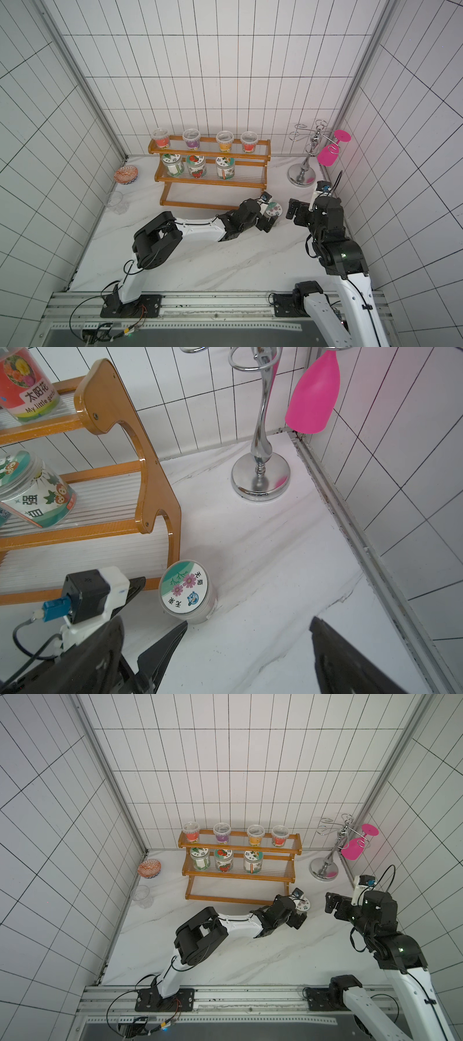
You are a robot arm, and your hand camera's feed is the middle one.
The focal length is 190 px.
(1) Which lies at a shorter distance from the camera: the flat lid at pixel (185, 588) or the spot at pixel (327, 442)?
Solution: the flat lid at pixel (185, 588)
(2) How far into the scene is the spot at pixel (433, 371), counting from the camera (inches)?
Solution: around 11.2 in
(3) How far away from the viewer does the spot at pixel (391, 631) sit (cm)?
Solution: around 32.6 cm
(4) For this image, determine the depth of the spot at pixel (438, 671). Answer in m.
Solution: around 0.313 m
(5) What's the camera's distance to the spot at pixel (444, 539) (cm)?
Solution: around 31.8 cm
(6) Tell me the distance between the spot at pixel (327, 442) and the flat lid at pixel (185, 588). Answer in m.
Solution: around 0.479 m
